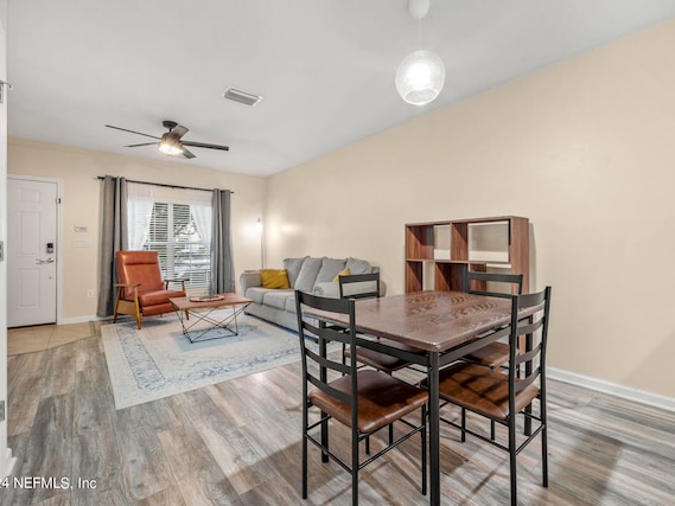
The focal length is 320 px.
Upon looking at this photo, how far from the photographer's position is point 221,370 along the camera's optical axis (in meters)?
2.96

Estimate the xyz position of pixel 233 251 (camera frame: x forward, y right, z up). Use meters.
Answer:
(6.38, -2.06, 0.02)

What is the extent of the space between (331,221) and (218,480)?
388 cm

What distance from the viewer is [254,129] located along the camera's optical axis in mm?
4182

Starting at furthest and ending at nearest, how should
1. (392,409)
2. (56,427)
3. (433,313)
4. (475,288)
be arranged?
(475,288) > (56,427) > (433,313) > (392,409)

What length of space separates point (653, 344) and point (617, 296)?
0.37 m

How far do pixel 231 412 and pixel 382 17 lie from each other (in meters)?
2.87

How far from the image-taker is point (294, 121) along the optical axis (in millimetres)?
3898

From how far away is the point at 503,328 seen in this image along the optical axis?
1760mm

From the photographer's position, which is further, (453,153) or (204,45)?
(453,153)

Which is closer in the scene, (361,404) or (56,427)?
(361,404)

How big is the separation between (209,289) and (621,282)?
565 centimetres

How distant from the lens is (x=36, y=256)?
4.70m

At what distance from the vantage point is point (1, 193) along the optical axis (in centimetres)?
160

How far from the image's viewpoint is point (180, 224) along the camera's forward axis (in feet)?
19.5

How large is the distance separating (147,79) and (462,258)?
336cm

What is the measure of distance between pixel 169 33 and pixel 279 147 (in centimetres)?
255

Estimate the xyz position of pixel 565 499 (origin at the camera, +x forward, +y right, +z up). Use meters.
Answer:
(1.40, 1.03, -1.11)

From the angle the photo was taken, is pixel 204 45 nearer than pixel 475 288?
Yes

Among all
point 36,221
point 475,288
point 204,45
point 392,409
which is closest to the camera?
point 392,409

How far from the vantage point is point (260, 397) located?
8.01ft

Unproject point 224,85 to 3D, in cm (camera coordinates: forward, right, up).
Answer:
(307, -107, 160)

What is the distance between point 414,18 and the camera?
2.11m
